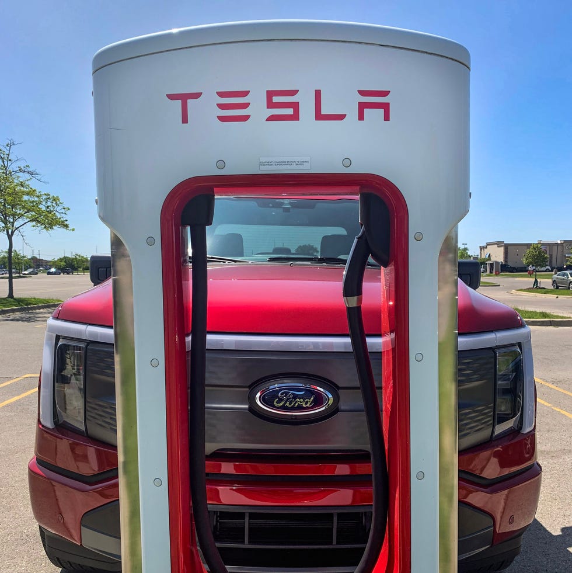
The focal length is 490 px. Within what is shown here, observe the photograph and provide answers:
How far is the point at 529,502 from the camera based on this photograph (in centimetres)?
185

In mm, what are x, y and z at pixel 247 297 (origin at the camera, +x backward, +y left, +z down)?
(-1762, 136, 37)

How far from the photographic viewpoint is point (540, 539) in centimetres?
271

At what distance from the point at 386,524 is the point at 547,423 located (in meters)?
3.83

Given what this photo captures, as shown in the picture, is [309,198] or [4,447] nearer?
[309,198]

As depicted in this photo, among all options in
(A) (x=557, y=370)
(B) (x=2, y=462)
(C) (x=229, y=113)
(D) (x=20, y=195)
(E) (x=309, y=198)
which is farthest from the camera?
(D) (x=20, y=195)

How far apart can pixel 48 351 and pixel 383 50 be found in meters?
1.58

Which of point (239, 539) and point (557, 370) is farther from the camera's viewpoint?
point (557, 370)

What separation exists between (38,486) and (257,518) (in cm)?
84

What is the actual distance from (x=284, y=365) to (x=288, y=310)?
189mm

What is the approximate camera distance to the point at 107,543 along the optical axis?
1.71 metres

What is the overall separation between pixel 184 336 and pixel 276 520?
0.74 metres

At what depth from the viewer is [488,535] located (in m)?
1.75

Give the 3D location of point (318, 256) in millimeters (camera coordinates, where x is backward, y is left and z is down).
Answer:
(-2666, -175, -164)

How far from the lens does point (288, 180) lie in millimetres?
1283

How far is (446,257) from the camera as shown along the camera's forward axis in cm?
133

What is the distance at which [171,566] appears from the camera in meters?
1.40

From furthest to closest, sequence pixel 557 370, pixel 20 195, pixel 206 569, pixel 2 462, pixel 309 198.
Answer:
pixel 20 195 → pixel 557 370 → pixel 2 462 → pixel 309 198 → pixel 206 569

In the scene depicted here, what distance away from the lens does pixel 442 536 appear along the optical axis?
4.58 feet

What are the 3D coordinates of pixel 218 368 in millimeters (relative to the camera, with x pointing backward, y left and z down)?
(-1666, 229, 277)

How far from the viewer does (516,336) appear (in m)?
1.86

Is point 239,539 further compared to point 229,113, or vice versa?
point 239,539

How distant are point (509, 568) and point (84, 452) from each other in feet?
6.91
